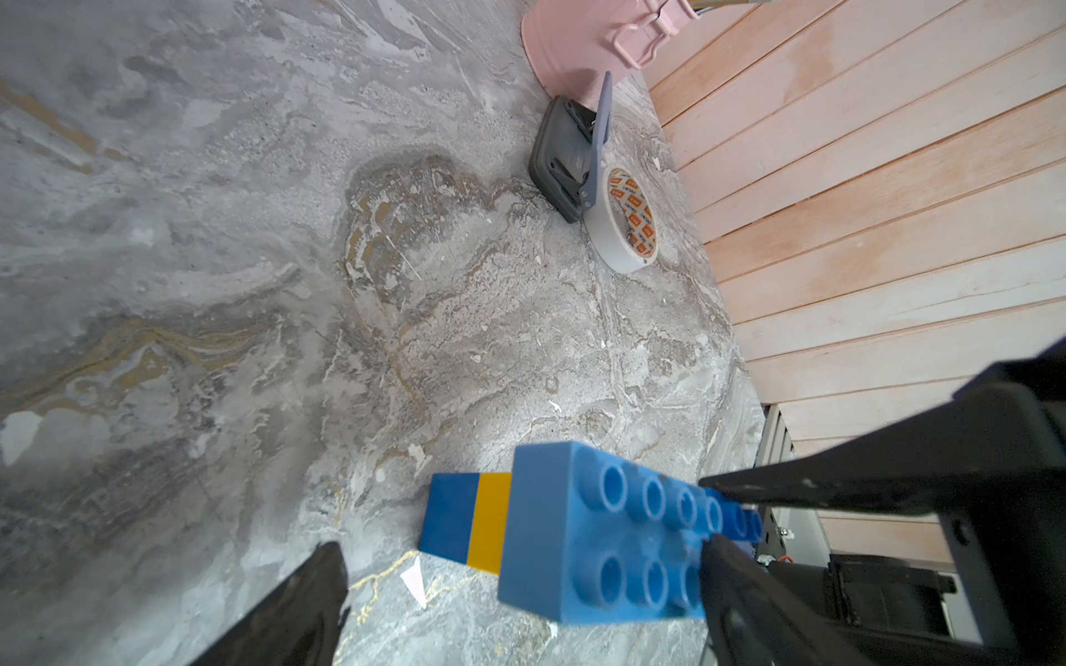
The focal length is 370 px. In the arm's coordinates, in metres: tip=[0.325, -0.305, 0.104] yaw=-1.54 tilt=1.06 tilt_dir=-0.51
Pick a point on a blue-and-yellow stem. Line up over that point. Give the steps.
Blue-and-yellow stem: at (462, 518)
Where the gripper would land: (523, 551)
Offset right in the picture ≈ 0.020 m, ignoring height (the point only appears left of the landing spot because of the viewpoint)
Offset up in the picture ≈ 0.005 m
Picture right, in the arm's axes = (cos(yaw), sin(yaw)) = (cos(-1.54), sin(-1.54)) = (0.031, -1.000)
Picture up, in the arm's axes = (-sin(yaw), cos(yaw)) = (1.000, 0.031)
Move = offset right × picture right + offset up × picture up = 0.020 × (0.031, -1.000) + 0.005 × (1.000, 0.031) = (0.006, -0.020) m
Target = tip + move = (0.325, -0.305) + (0.006, -0.020) = (0.331, -0.325) m
Length of the move = √(0.006² + (-0.020)²) = 0.021 m
Already lined up (within 0.02 m)? 0.021 ≥ 0.02, so no
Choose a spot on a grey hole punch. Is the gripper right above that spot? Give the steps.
Grey hole punch: at (568, 156)
Where the gripper would land: (523, 551)
Offset right in the picture ≈ 0.108 m
Offset up in the picture ≈ 0.248 m
Picture right, in the arm's axes = (cos(yaw), sin(yaw)) = (cos(-1.54), sin(-1.54)) = (0.031, -1.000)
Picture up, in the arm's axes = (-sin(yaw), cos(yaw)) = (1.000, 0.031)
Move = offset right × picture right + offset up × picture up = 0.108 × (0.031, -1.000) + 0.248 × (1.000, 0.031) = (0.251, -0.100) m
Target = tip + move = (0.325, -0.305) + (0.251, -0.100) = (0.576, -0.405) m
Length of the move = √(0.251² + (-0.100)²) = 0.270 m
Lined up (within 0.02 m)? 0.270 ≥ 0.02, so no
